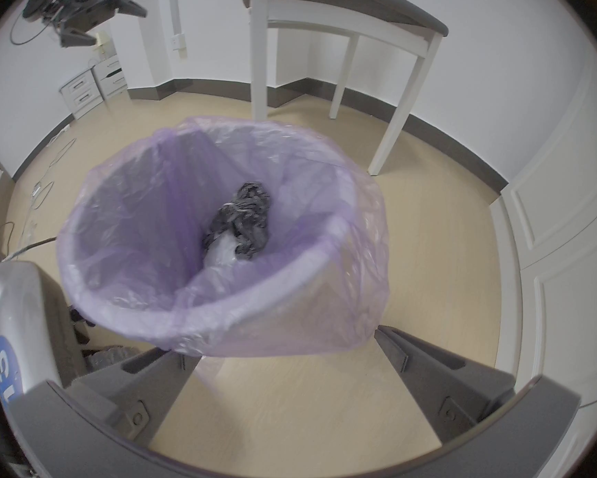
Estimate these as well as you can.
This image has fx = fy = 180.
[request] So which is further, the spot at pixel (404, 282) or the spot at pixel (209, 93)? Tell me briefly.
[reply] Probably the spot at pixel (209, 93).
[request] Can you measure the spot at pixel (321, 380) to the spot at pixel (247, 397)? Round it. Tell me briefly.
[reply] Just about 13 cm.
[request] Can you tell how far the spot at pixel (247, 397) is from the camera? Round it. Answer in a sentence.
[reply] I'd say 23 cm.
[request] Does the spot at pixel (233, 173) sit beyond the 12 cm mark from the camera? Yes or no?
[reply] Yes
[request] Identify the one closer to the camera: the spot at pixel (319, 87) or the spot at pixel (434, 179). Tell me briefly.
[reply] The spot at pixel (434, 179), by the look of it.
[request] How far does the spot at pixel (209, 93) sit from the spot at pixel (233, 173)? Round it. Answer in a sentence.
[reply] That's roughly 98 cm.
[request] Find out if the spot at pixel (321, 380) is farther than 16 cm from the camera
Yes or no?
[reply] Yes
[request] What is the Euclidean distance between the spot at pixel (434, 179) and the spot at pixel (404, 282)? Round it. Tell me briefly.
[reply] Close to 47 cm.
